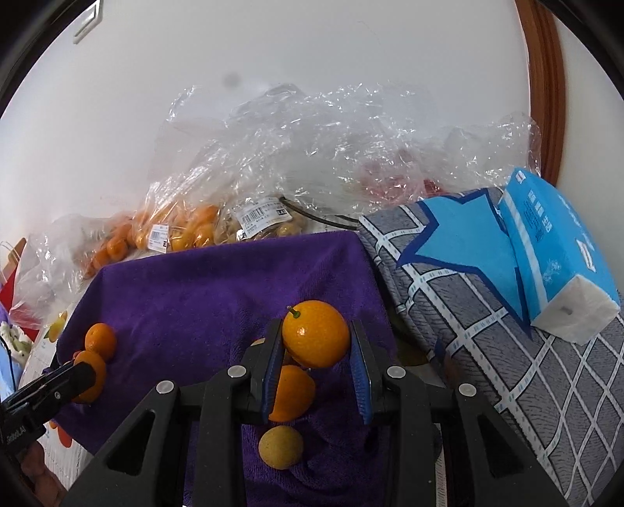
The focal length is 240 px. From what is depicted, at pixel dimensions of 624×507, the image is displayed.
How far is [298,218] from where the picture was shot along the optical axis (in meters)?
0.248

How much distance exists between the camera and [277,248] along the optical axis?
0.207 m

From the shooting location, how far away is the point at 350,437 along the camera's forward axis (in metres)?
0.102

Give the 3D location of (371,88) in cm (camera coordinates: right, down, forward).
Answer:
(7.6, -24.5, 26.0)

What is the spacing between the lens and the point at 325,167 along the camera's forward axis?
276 millimetres

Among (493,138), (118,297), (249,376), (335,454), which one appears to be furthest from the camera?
(493,138)

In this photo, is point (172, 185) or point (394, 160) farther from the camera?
point (172, 185)

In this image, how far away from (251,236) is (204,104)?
0.747 ft

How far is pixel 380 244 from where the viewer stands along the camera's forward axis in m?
0.164

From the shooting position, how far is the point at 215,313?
19.4 centimetres

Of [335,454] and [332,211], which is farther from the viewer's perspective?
[332,211]

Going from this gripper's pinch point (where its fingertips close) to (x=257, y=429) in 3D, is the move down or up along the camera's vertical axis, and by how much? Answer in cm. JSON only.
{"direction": "down", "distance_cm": 5.7}

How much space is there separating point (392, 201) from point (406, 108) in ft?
0.552

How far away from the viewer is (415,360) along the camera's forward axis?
0.482 ft

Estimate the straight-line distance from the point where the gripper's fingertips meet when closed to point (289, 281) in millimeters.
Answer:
77

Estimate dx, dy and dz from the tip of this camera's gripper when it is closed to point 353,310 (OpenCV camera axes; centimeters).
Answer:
(2.3, -0.6, 2.8)

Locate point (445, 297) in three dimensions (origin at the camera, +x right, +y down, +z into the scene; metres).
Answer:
(0.073, 0.018, 0.121)

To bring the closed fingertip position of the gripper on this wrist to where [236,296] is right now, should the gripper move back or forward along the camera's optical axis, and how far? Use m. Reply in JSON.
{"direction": "forward", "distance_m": 0.074}

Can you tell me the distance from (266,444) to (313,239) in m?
0.156

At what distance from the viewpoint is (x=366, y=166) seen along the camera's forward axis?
0.274 metres

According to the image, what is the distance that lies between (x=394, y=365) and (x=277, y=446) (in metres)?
0.071

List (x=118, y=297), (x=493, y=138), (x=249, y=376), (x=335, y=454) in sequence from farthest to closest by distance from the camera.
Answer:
1. (x=493, y=138)
2. (x=118, y=297)
3. (x=335, y=454)
4. (x=249, y=376)

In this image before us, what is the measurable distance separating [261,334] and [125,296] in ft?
0.644

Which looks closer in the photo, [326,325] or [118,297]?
[326,325]

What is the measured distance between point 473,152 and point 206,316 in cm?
39.9

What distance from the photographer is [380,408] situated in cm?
6.5

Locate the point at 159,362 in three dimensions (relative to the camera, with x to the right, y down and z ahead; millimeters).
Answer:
(-133, 82, 160)
